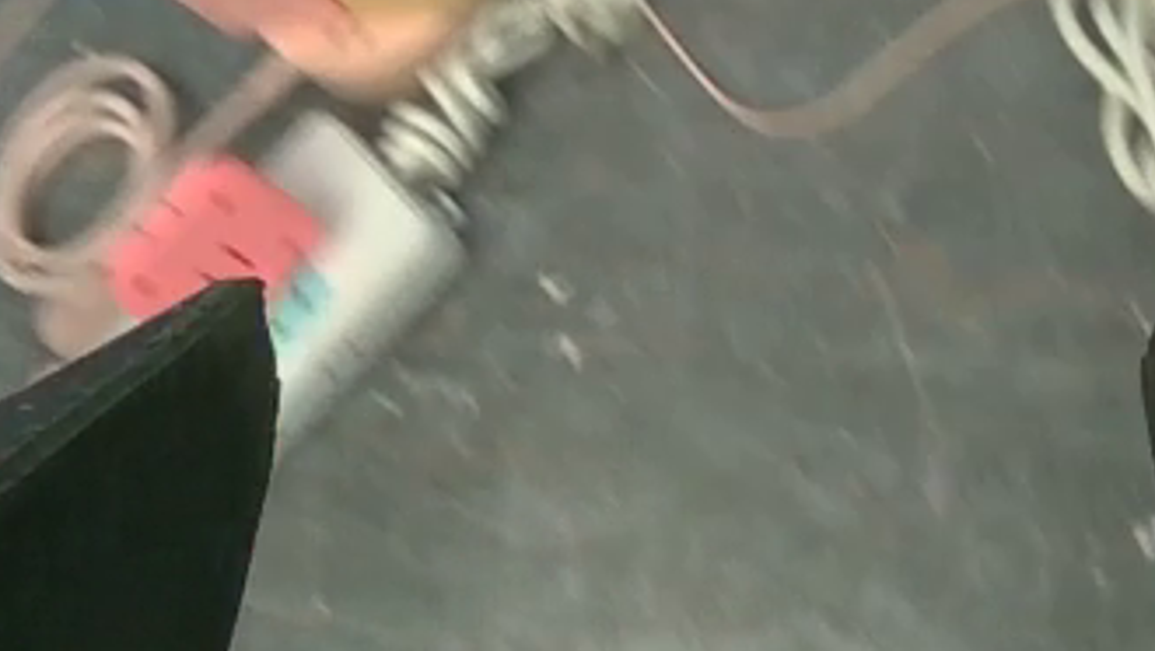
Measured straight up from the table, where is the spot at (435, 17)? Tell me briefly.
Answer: It's 3.2 centimetres up.
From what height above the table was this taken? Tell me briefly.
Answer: It's 50.8 centimetres up.
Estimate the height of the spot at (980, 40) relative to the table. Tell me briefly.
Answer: It's 0.0 centimetres up.
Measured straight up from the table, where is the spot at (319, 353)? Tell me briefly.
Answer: Its height is 2.8 centimetres.
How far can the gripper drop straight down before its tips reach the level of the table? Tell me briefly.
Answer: I'd estimate 36.9 centimetres.
